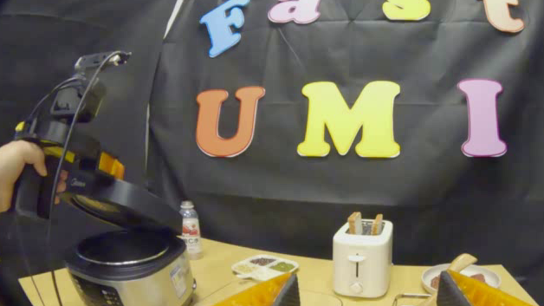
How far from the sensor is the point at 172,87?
1.155m

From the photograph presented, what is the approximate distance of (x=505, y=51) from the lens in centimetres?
63.9

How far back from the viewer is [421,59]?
80.2cm

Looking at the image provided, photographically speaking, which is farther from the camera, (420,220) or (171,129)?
(171,129)

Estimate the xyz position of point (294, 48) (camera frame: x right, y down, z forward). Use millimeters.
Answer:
(60, -448, 991)

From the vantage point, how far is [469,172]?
69.4 centimetres

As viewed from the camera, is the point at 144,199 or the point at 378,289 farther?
the point at 378,289

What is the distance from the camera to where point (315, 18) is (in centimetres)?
96.2

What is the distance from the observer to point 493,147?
64.9 cm

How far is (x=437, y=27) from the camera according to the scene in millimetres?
775

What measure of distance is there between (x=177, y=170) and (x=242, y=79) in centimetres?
48.7

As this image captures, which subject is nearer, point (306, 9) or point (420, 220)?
point (420, 220)

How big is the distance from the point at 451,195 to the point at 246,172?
28.21 inches

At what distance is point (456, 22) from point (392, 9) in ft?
0.801

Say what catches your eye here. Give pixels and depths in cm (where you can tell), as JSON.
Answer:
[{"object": "rice cooker", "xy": [129, 276]}, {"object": "toaster", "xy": [361, 258], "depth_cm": 49.7}, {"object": "wooden spoon", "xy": [460, 262], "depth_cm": 31.0}]

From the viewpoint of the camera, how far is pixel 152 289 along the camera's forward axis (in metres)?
0.359

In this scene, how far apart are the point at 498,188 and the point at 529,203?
0.137 meters

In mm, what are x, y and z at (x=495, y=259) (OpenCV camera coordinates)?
(719, 413, 629)
